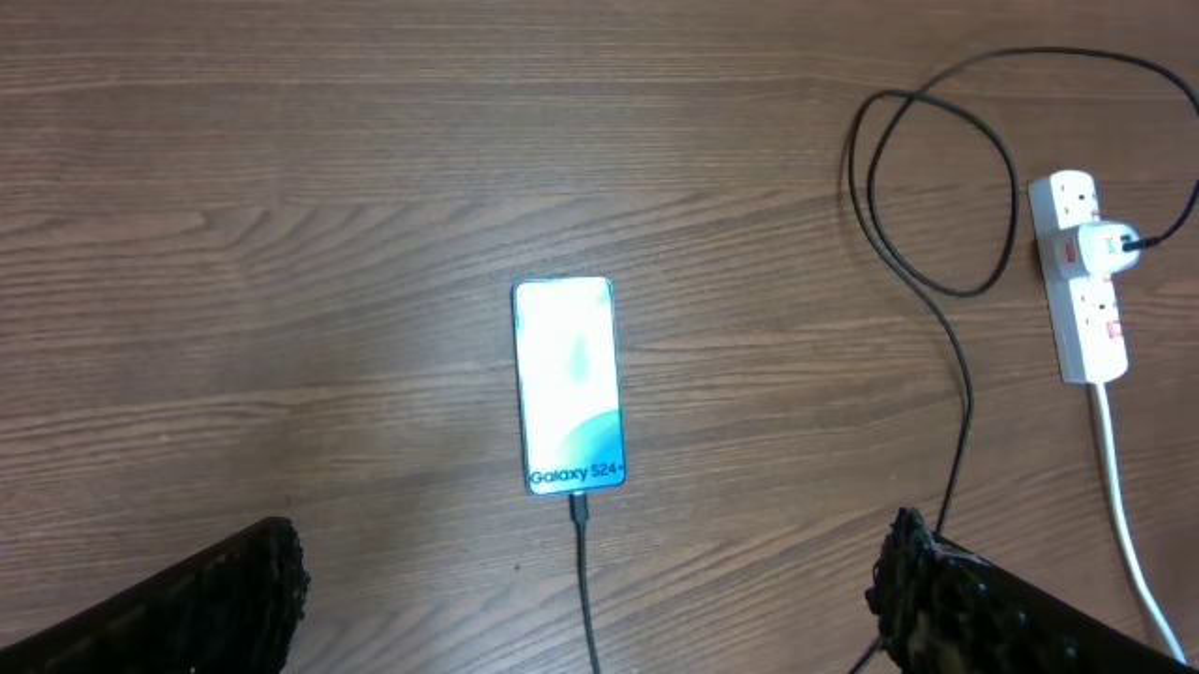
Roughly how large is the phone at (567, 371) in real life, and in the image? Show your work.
True size ≈ 15.8 cm
Edges: (561, 279), (576, 492)
Size in the image = sqrt((576 - 561)^2 + (492 - 279)^2) = 214 px
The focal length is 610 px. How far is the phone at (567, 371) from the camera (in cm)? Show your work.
Distance = focal length * true size / size in the image = 610 * 15.8 / 214 = 45.0 cm
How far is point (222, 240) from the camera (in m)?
0.403
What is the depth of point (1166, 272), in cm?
65.1
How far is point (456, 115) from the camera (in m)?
0.454
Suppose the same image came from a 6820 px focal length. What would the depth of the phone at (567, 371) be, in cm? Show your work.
Distance = focal length * true size / size in the image = 6820 * 15.8 / 214 = 503.5 cm
